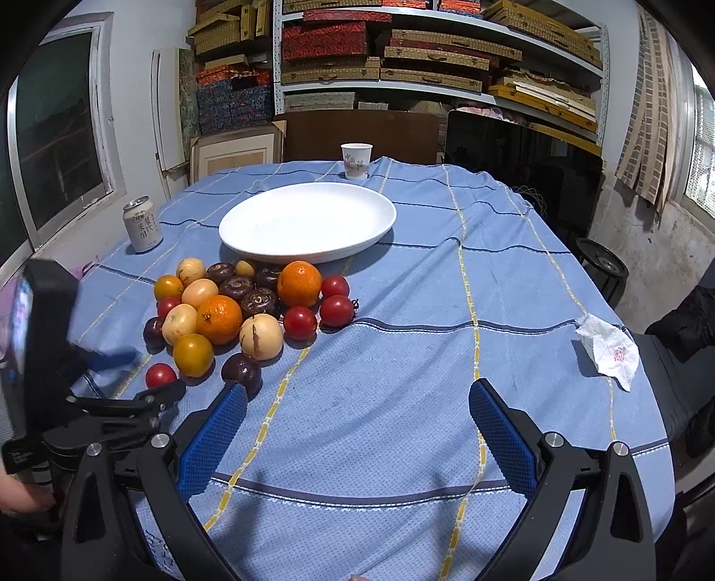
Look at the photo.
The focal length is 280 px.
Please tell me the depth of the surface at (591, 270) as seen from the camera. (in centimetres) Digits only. 128.9
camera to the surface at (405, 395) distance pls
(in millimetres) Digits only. 202
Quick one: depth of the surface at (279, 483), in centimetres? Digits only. 14.4
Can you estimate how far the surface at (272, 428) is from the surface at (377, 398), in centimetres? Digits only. 8.1
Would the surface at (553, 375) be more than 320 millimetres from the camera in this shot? No.
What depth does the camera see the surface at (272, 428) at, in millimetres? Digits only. 177
